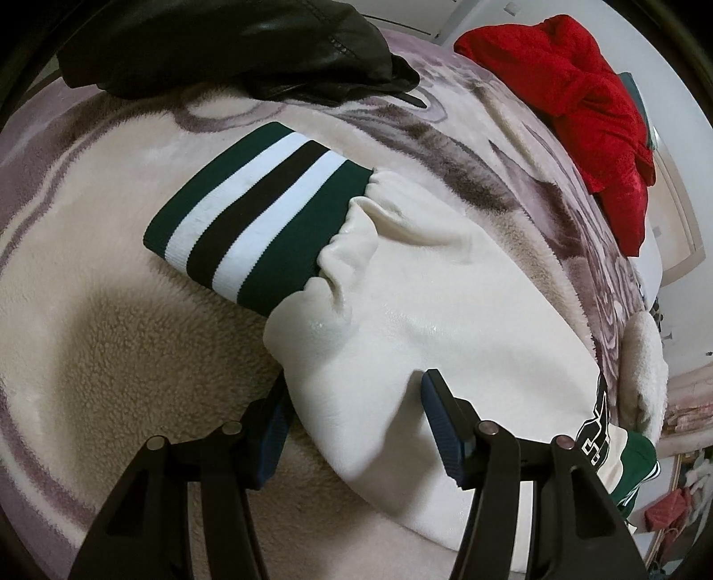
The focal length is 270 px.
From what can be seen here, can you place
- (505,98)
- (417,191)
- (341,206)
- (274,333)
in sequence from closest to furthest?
(274,333) < (341,206) < (417,191) < (505,98)

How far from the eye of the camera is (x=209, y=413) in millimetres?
92

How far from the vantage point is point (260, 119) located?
0.153 metres

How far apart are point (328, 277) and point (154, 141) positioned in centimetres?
16.1

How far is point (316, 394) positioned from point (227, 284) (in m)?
0.049

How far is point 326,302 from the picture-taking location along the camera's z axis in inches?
3.45

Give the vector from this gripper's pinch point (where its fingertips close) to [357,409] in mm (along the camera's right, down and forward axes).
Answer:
(0, 6, -35)

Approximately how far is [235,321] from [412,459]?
0.313ft

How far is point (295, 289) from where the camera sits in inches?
3.54

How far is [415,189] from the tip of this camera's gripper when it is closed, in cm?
9.8

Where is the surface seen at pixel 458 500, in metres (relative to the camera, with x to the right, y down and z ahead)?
(0.049, 0.096, 0.099)

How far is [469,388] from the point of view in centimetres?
12.0

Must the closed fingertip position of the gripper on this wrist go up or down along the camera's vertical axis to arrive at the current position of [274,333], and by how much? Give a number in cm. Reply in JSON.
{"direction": "up", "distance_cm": 2.4}

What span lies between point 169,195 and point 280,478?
148mm

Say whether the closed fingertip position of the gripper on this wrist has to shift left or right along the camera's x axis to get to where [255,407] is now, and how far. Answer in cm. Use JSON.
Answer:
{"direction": "left", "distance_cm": 3.4}

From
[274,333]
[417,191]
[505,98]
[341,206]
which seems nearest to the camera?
[274,333]

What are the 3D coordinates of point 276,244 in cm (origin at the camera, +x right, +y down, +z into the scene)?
(-2.9, -2.0, 9.3)

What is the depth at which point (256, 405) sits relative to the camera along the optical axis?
8.4 cm

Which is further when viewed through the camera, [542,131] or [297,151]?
[542,131]

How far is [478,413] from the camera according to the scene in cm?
11.6

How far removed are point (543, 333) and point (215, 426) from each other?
188 millimetres

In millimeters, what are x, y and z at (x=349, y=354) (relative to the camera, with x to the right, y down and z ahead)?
(-3, 20, 99)

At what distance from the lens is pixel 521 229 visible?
0.172 metres

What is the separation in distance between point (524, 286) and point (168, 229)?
0.193 meters

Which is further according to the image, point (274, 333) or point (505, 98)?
point (505, 98)

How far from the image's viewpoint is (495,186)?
0.590 ft
